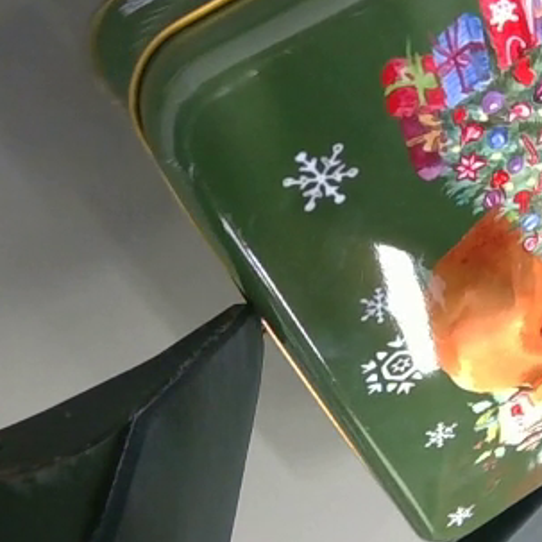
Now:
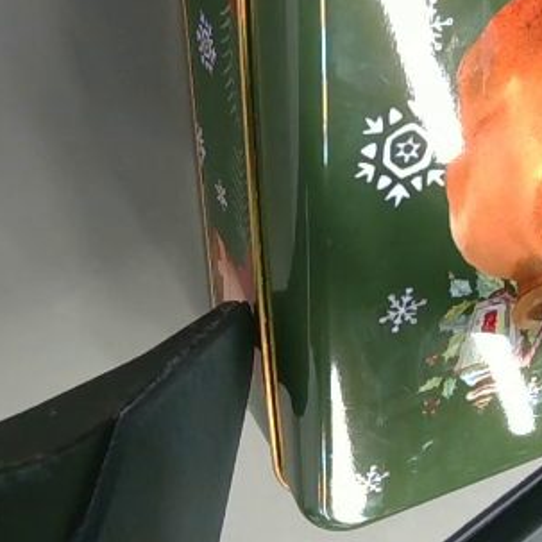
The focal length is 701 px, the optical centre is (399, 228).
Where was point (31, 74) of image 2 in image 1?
out of view
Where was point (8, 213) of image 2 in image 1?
out of view
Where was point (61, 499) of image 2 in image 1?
on the gripper
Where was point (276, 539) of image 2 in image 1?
out of view
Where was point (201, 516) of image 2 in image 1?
on the gripper
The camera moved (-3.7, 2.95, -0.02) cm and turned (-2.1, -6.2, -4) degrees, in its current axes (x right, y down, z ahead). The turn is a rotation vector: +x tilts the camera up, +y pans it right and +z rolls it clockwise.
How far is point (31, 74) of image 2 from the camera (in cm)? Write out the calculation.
Match in image 1: out of view, so can't triangulate
Estimated depth ≈ 13.4 cm
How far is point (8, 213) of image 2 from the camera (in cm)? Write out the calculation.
Match in image 1: out of view, so can't triangulate
Estimated depth ≈ 14.3 cm
